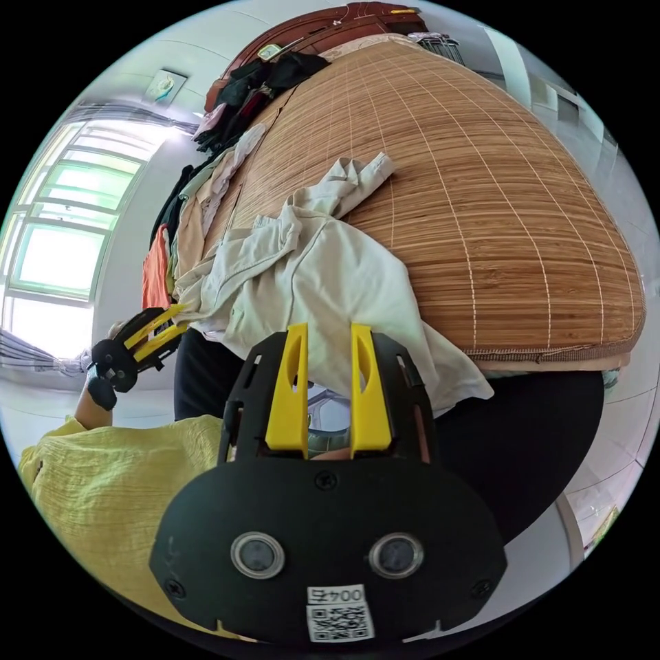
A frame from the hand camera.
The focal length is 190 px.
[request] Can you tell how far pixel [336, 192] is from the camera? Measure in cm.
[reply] 20.0 centimetres.
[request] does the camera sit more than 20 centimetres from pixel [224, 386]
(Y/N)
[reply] Y.
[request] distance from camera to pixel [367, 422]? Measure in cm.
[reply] 6.6 centimetres.
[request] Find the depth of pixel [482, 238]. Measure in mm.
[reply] 125 millimetres.
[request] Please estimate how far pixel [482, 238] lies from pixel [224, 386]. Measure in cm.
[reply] 48.4 centimetres.
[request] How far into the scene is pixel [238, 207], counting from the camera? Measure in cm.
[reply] 42.6 centimetres.
